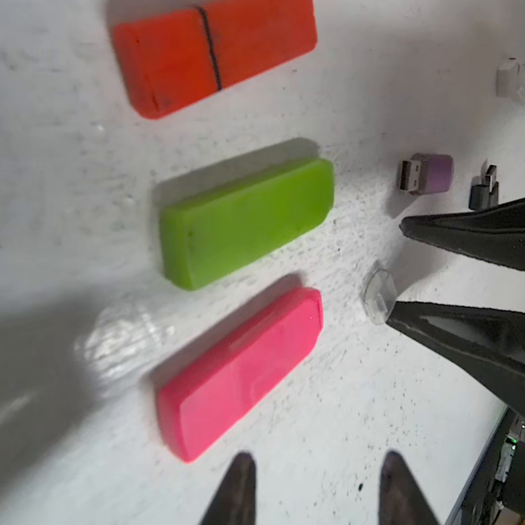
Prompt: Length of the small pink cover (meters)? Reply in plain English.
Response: Probably 0.057 m.

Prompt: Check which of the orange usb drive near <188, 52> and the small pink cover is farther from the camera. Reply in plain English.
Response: The small pink cover is further.

